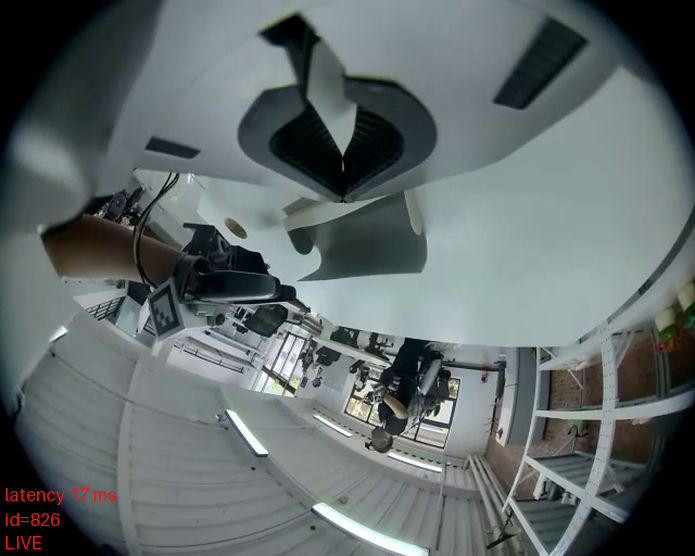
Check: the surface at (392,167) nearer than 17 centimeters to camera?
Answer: Yes.
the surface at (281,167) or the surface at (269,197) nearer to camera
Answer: surface at (281,167)
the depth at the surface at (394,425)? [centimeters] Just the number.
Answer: 120
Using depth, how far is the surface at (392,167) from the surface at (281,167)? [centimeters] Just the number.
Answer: 6
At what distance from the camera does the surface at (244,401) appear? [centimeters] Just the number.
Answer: 315
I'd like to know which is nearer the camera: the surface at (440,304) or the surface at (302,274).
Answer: surface at (440,304)
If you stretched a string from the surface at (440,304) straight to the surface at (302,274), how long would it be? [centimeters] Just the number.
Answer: 29
